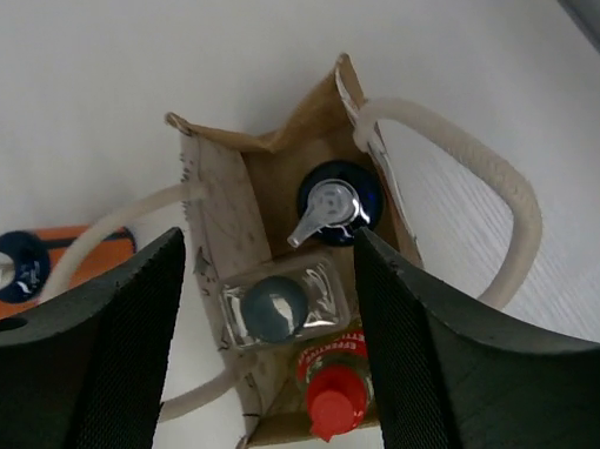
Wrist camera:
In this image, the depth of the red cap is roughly 220 mm.
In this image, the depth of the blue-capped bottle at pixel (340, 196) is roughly 259 mm.
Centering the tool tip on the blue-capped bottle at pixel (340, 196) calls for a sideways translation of 39 mm to the right.
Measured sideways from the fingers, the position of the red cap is 32 mm to the right.
